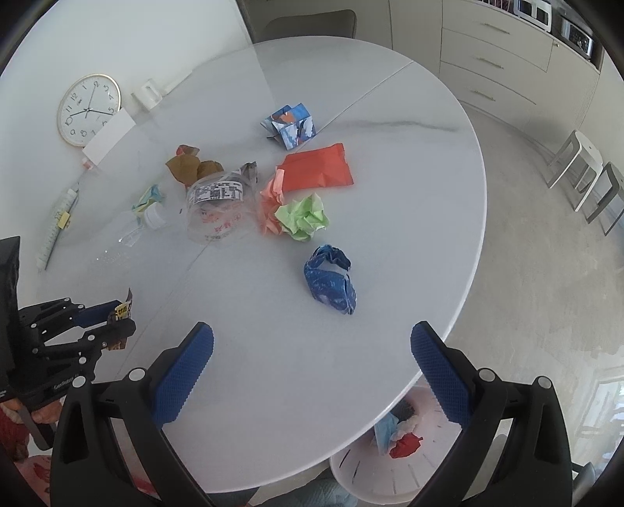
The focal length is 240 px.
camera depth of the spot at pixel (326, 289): 17.7 centimeters.
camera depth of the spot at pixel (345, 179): 23.8 centimeters.
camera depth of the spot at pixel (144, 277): 25.2 centimeters.
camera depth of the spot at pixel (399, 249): 20.5 centimeters.
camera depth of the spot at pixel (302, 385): 17.4 centimeters.
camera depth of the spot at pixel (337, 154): 24.0 centimeters.
